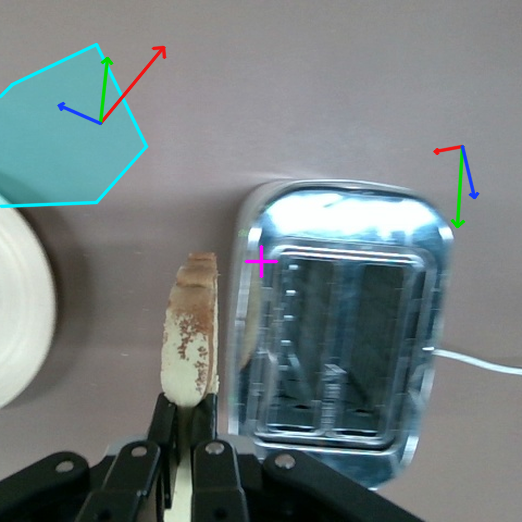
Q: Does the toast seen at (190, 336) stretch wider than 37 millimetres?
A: no
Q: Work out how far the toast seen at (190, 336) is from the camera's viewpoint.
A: 148 millimetres
